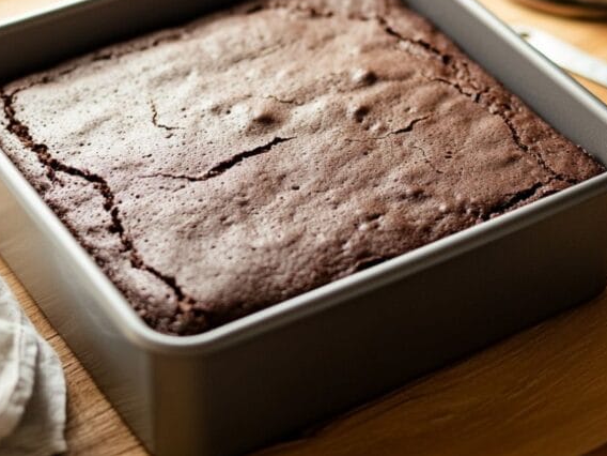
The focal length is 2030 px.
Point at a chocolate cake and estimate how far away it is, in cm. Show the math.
Position in the image: (273, 151)
Endpoints: (24, 168), (584, 151)
Size in pixels = sqrt((584 - 24)^2 + (168 - 151)^2) = 560 px
Real size ≈ 22.5 cm
Distance = focal length * real size / size in pixels = 2030 * 22.5 / 560 = 81.6 cm
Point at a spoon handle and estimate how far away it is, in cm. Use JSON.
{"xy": [592, 66], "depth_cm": 92.4}
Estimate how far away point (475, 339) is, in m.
0.785
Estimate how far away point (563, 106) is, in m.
0.817
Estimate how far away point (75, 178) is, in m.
0.803
